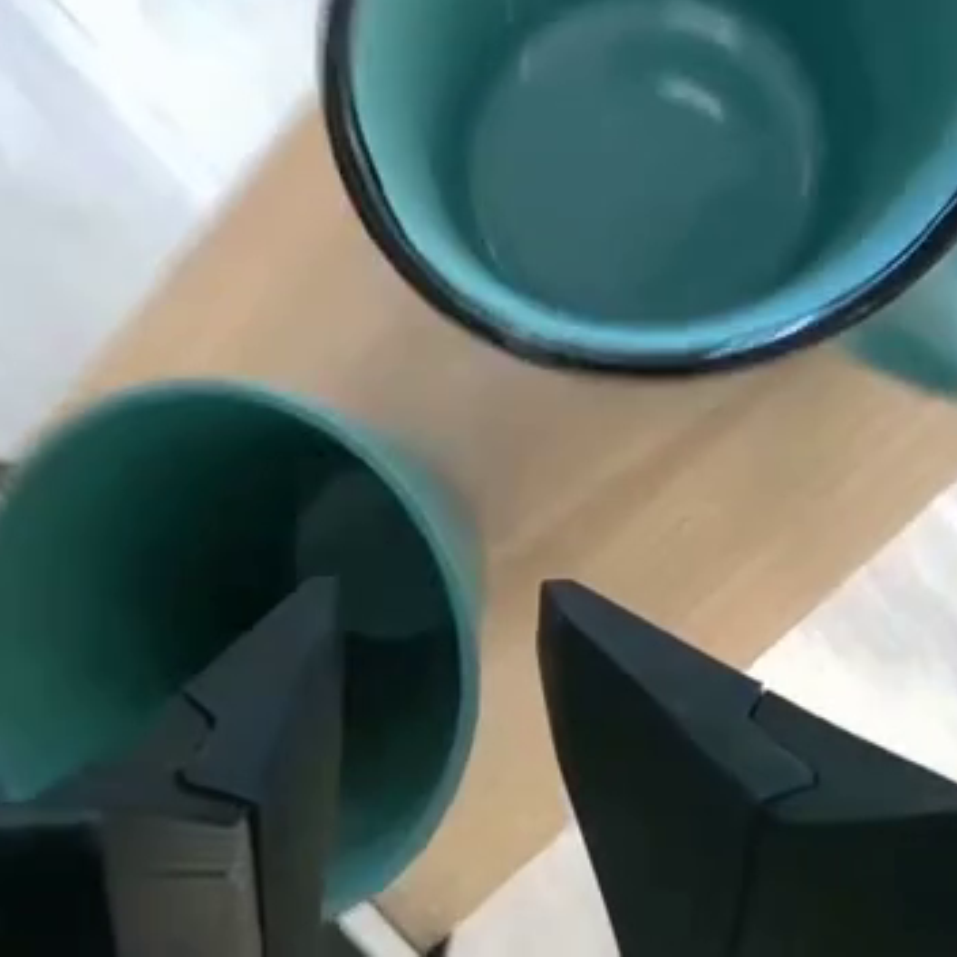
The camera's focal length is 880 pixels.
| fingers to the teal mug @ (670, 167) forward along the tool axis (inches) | 5.4 |
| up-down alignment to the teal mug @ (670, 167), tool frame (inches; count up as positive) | +1.9 |
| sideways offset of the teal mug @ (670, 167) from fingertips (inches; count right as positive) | +2.4 |
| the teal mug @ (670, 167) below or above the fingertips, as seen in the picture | above |
